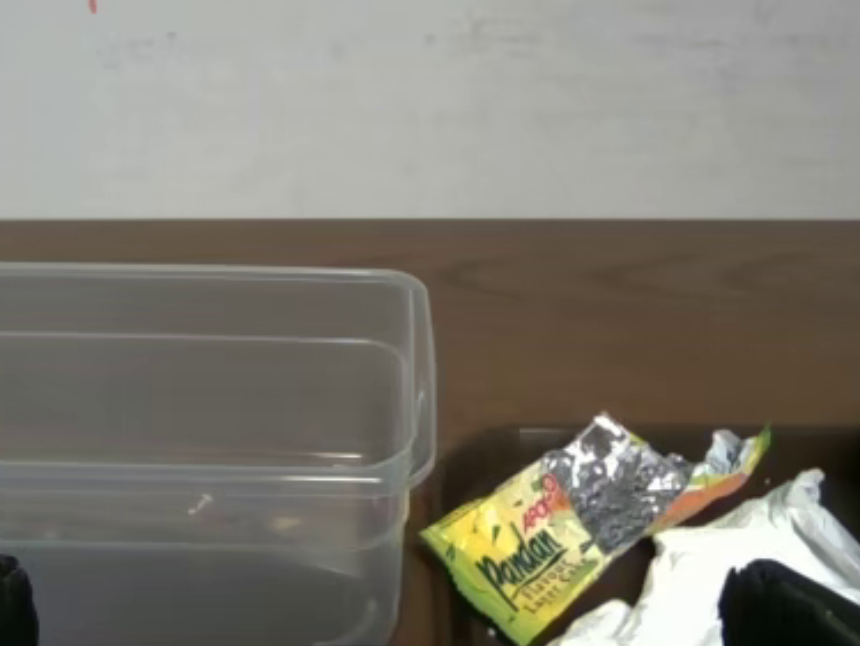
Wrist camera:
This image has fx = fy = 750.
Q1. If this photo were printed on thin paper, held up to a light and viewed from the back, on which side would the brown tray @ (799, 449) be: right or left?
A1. left

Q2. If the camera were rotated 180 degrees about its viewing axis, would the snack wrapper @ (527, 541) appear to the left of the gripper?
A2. yes

